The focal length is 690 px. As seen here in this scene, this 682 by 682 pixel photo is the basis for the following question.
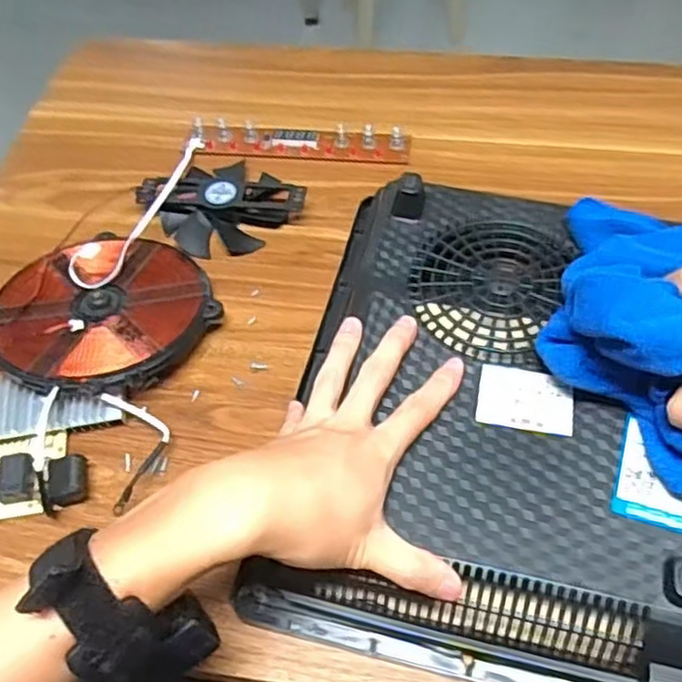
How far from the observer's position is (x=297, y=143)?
0.64 m

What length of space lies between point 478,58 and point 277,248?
0.31 metres

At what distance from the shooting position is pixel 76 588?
273mm

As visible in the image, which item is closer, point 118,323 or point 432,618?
point 432,618

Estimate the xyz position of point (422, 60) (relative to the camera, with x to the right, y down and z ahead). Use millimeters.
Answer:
(82, -281, 702)

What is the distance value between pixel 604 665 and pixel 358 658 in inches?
5.25

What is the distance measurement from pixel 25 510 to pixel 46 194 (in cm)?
29.8

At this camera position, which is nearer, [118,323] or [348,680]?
[348,680]

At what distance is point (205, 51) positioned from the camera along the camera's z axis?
728mm

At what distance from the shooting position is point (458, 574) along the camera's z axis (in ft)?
1.17

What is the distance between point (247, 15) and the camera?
7.258 feet

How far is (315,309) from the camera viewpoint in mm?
539

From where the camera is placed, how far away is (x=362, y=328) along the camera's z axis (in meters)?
0.45

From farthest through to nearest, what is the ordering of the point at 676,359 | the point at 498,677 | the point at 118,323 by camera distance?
1. the point at 118,323
2. the point at 498,677
3. the point at 676,359

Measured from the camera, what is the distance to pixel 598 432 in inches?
15.70

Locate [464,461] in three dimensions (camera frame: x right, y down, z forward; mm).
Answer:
(71, 69, 394)

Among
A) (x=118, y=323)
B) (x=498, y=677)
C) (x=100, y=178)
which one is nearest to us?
(x=498, y=677)

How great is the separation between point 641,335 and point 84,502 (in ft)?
1.17

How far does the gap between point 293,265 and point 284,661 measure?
0.30 metres

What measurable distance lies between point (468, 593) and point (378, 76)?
52.0 centimetres

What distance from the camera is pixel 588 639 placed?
35.3cm

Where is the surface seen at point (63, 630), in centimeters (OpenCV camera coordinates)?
(-10.9, 11.4, 27.0)

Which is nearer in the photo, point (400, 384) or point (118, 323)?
point (400, 384)
